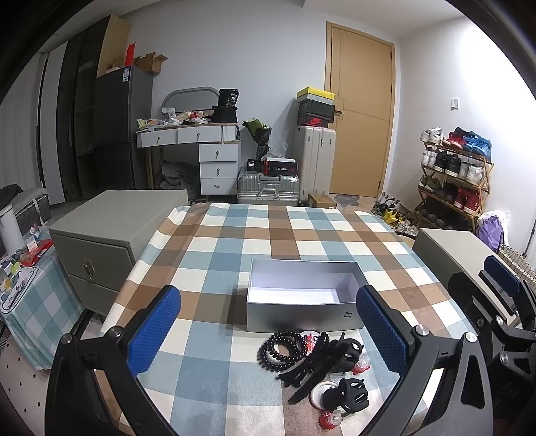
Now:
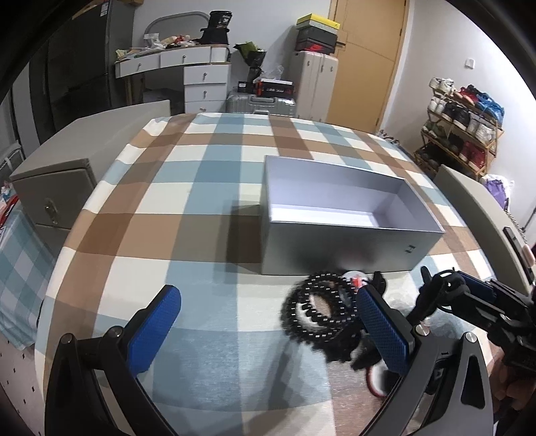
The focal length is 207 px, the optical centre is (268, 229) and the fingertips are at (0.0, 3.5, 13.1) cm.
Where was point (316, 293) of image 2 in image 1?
[281, 343]
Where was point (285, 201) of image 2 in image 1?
[269, 285]
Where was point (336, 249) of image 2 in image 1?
[296, 317]
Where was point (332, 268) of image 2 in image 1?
[293, 329]
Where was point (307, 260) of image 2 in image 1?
[276, 324]
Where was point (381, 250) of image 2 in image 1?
[328, 317]
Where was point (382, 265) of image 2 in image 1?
[330, 326]
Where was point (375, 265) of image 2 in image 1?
[325, 326]
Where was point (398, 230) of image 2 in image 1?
[339, 304]
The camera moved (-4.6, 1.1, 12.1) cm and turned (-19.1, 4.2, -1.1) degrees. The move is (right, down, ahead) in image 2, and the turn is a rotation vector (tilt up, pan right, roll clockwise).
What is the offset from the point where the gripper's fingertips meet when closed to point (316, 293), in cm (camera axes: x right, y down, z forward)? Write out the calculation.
In image 1: (281, 343)
Lens distortion: large, but it mostly cancels out here
With the camera's turn undone = (281, 343) rotated by (19.1, -4.2, 1.1) degrees = (264, 264)
Disparity in x = 264 − 316 = -52 px
Pixels from centre = 264 − 268 = -4 px
Depth = (focal length × move right − pixels from centre × move ahead) ÷ disparity = (207 × (-4.6) − (-4) × 12.1) ÷ (-52) = (-952.2 − (-48.4)) ÷ (-52) = -903.8 ÷ (-52) = 17.4 cm
Right of the camera ≈ 4.3 cm
Down from the camera ≈ 5.7 cm
From the fingertips = (right, down, depth) − fingertips = (4.3, 5.7, 17.4) − (0.0, 3.5, 13.1) = (4.3, 2.2, 4.3) cm
Would closing now pinch that exact spot? no
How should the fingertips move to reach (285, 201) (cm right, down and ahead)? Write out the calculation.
In image 1: (269, 285)
Lens distortion: small
With the camera's turn undone = (269, 285) rotated by (19.1, -4.2, 1.1) degrees = (253, 215)
Disparity in x = 253 − 285 = -32 px
Pixels from centre = 253 − 268 = -15 px
Depth = (focal length × move right − pixels from centre × move ahead) ÷ disparity = (207 × (-4.6) − (-15) × 12.1) ÷ (-32) = (-952.2 − (-181.5)) ÷ (-32) = -770.7 ÷ (-32) = 24.1 cm
Right of the camera = (x − centre x) × depth ÷ focal length = (285 − 268) × 24.1 ÷ 207 = 2.0 cm
Down from the camera = (y − centre y) × depth ÷ focal length = (201 − 229) × 24.1 ÷ 207 = -3.3 cm
From the fingertips = (right, down, depth) − fingertips = (2.0, -3.3, 24.1) − (0.0, 3.5, 13.1) = (2.0, -6.8, 11.0) cm
Would closing now pinch that exact spot? no
